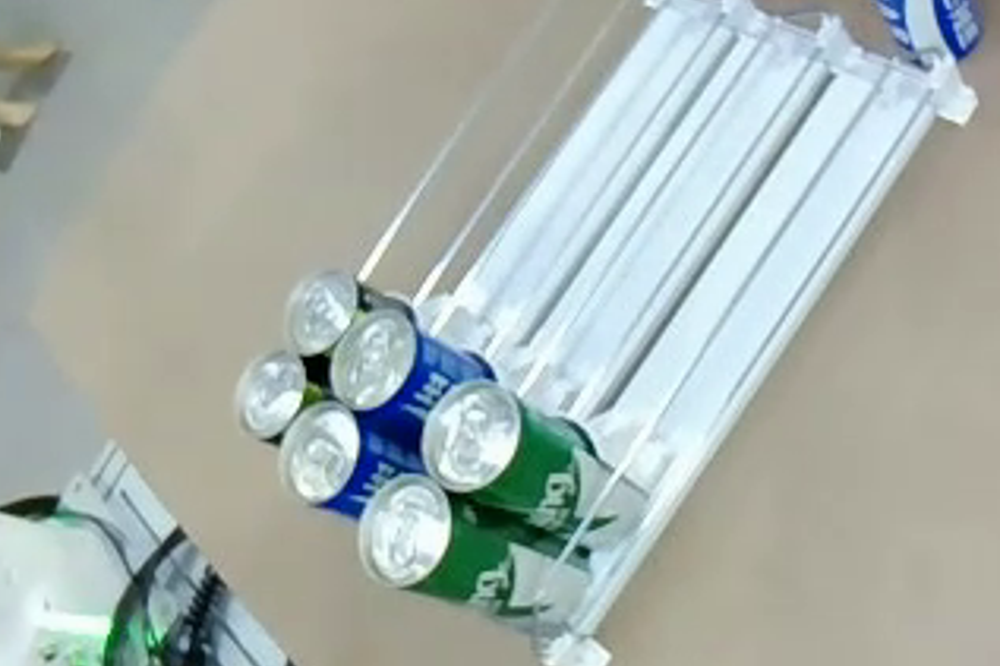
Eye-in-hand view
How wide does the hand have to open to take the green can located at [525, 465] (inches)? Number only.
1.9
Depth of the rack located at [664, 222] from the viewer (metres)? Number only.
0.662
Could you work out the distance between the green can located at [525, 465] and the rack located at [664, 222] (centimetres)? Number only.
21.5
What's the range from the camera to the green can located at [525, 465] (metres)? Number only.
0.509
